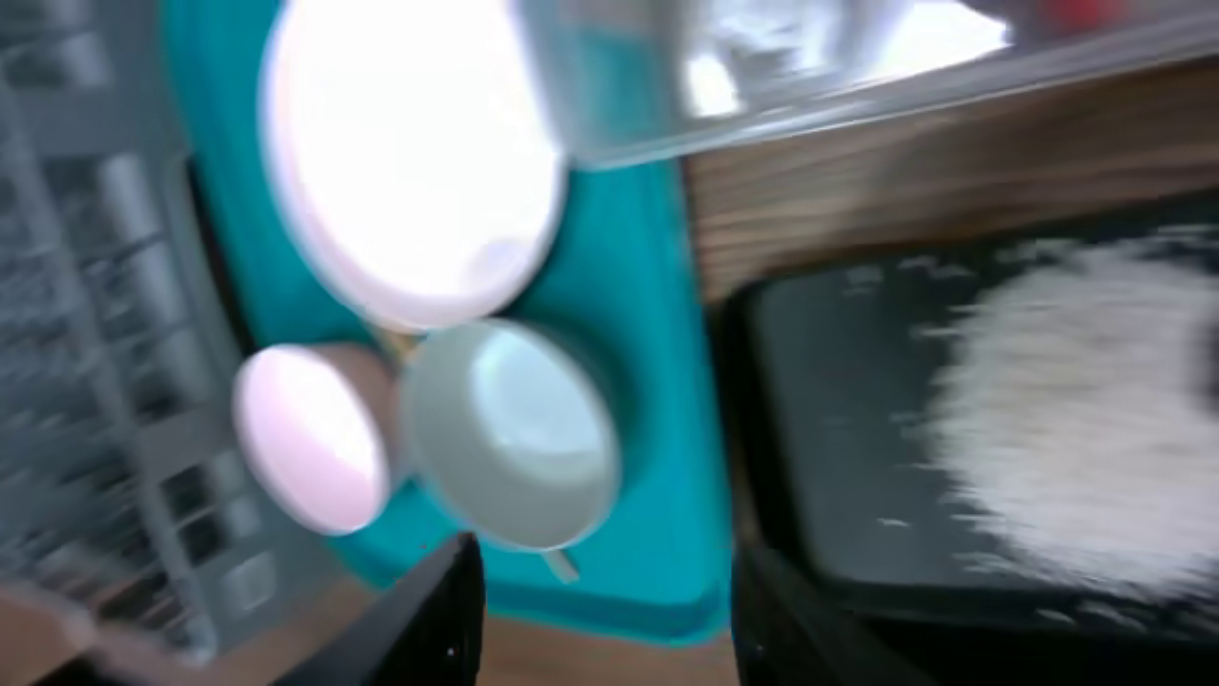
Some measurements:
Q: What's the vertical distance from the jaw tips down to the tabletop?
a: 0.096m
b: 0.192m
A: b
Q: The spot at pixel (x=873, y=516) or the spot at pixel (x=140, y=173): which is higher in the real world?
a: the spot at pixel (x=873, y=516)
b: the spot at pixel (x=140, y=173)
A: b
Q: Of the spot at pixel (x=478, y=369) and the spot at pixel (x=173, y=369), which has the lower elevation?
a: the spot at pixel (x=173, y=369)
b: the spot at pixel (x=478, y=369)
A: b
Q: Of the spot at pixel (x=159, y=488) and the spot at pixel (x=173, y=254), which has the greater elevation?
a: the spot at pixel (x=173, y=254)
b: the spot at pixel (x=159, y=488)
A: b
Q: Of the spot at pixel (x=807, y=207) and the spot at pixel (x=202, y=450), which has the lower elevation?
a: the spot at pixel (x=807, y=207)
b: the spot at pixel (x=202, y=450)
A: a
